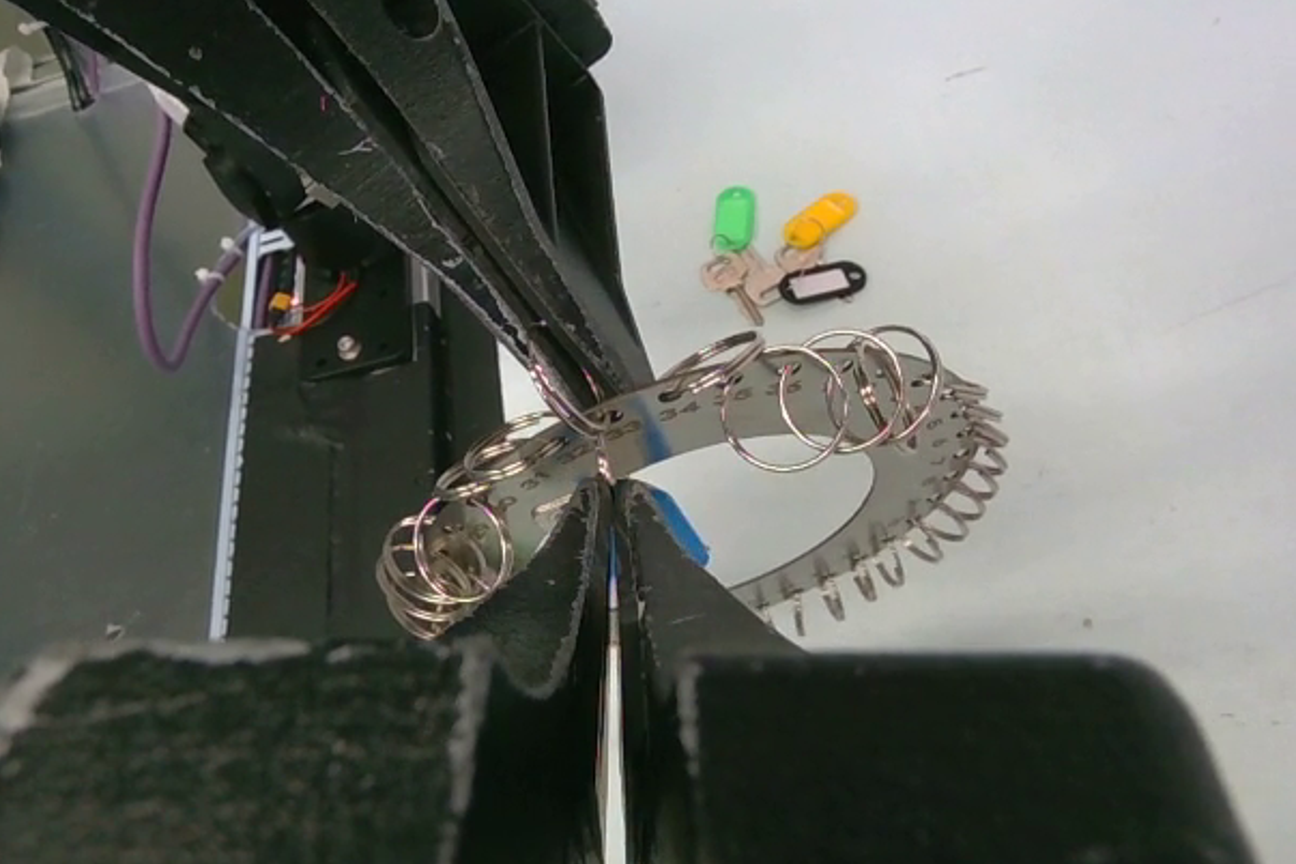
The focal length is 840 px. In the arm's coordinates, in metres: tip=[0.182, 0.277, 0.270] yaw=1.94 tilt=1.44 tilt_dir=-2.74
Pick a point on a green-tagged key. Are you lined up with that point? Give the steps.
Green-tagged key: pixel (733, 222)
Spot straight below the gripper: (734, 739)
Gap right in the image ≈ 0.020 m
Gap up in the image ≈ 0.279 m
Image right, in the arm's axes = (cos(yaw), sin(yaw)) = (cos(1.94), sin(1.94)) = (-0.361, 0.933)
Image up, in the arm's axes = (-sin(yaw), cos(yaw)) = (-0.933, -0.361)
Move = gap right × image right + gap up × image up = 0.020 × (-0.361, 0.933) + 0.279 × (-0.933, -0.361) = (-0.268, -0.082) m
Target = tip + move = (0.182, 0.277) + (-0.268, -0.082) = (-0.086, 0.195) m
Distance to move = √((-0.268)² + (-0.082)²) = 0.280 m
Lined up (within 0.02 m)? 0.280 ≥ 0.02, so no
